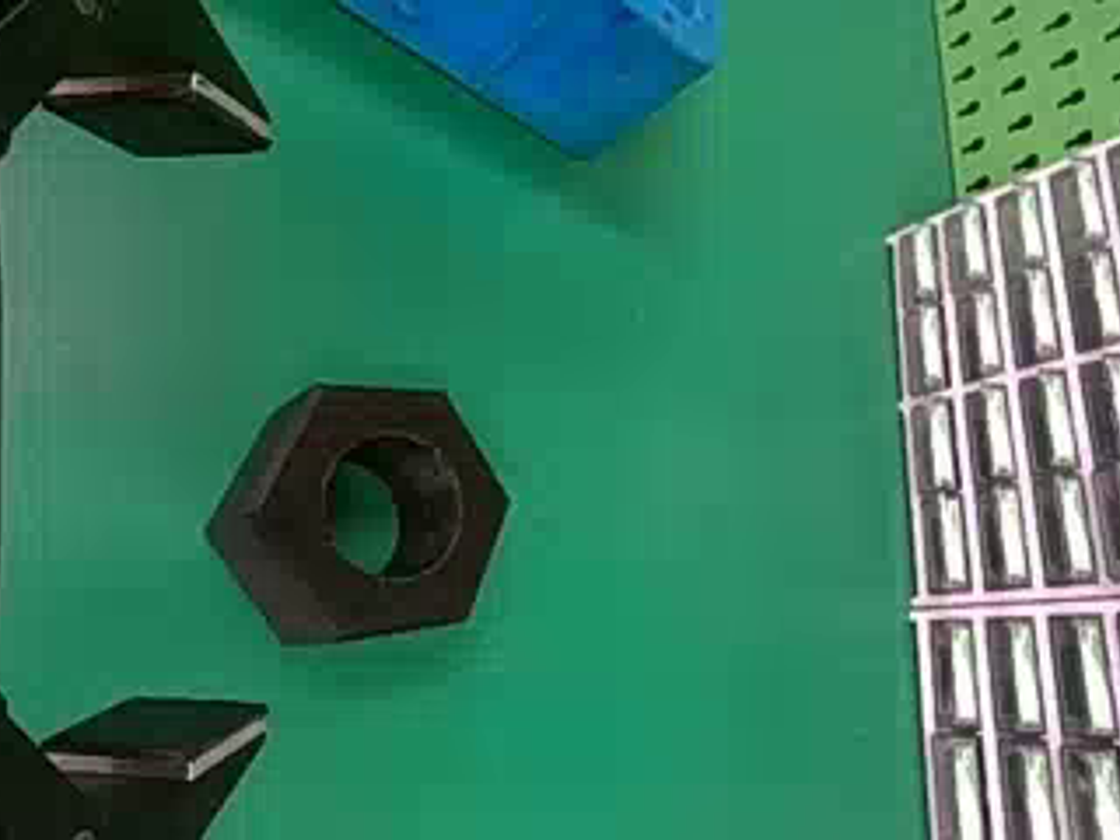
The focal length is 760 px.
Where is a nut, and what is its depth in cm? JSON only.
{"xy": [386, 428], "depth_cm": 26.4}
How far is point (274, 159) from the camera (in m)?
0.306
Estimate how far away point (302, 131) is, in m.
0.317
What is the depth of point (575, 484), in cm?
37.8
